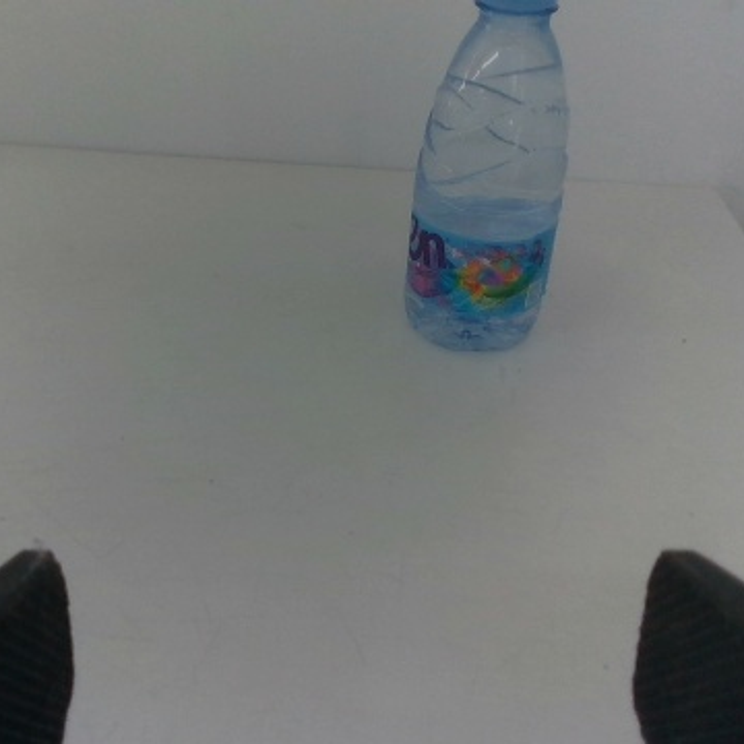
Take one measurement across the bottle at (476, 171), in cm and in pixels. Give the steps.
Physical size ≈ 6.3 cm
Endpoints: (418, 164), (564, 182)
Apparent size = √((564 - 418)² + (182 - 164)²) = 147 px
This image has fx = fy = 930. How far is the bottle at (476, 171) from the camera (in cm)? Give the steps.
Depth = focal length × physical size / apparent size = 930 × 6.3 / 147 = 39.9 cm
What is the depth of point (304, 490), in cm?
36.4
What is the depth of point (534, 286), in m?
0.425
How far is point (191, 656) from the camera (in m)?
0.301
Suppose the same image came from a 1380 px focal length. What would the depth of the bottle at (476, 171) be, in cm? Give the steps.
Depth = focal length × physical size / apparent size = 1380 × 6.3 / 147 = 59.1 cm
